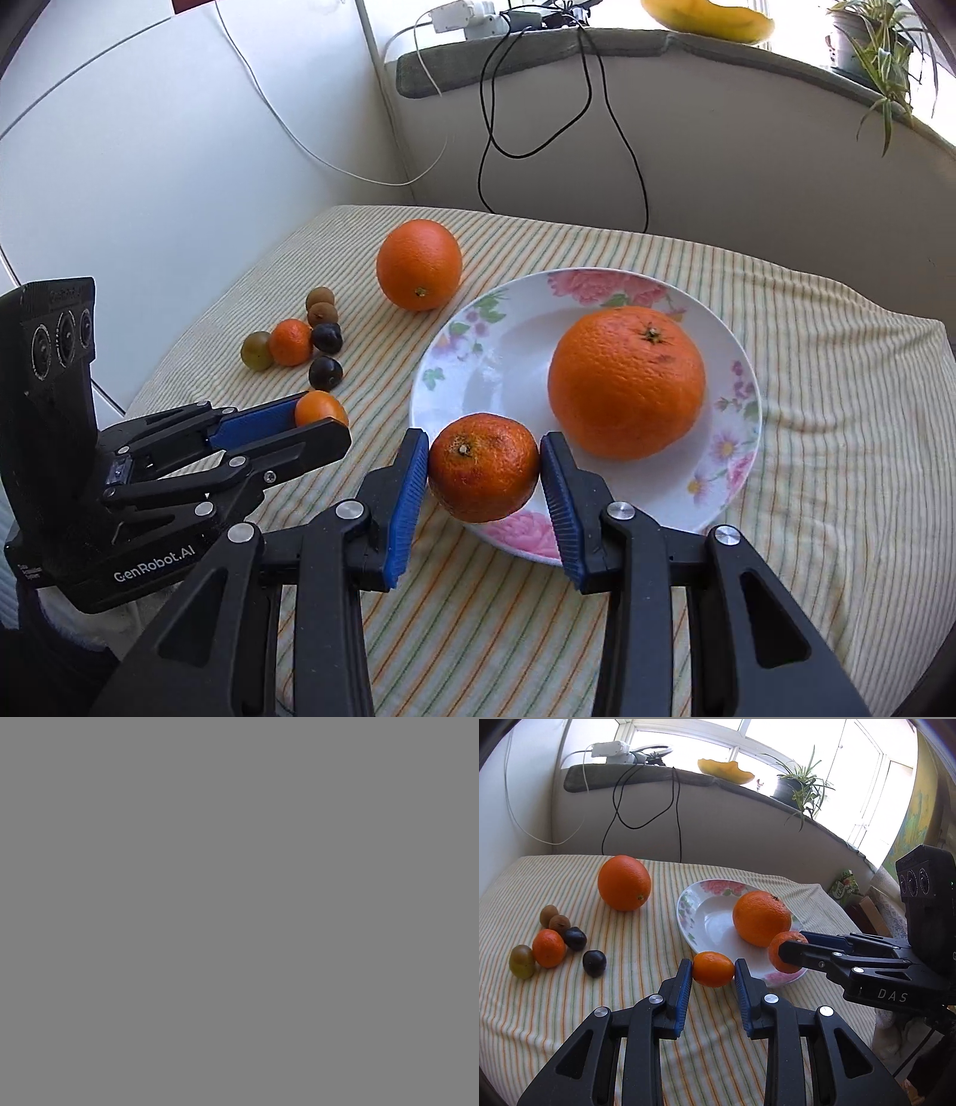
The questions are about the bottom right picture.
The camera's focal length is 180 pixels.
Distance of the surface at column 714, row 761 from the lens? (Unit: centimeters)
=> Roughly 37.6 centimeters.
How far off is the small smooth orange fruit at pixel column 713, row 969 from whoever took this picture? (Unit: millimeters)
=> Roughly 101 millimeters.
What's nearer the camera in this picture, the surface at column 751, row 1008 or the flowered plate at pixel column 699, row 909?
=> The surface at column 751, row 1008.
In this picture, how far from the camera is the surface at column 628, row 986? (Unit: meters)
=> Roughly 0.138 meters.
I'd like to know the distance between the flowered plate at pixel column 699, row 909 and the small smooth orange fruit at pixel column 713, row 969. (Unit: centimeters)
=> Roughly 13.1 centimeters.
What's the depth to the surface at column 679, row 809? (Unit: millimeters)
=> Roughly 433 millimeters.
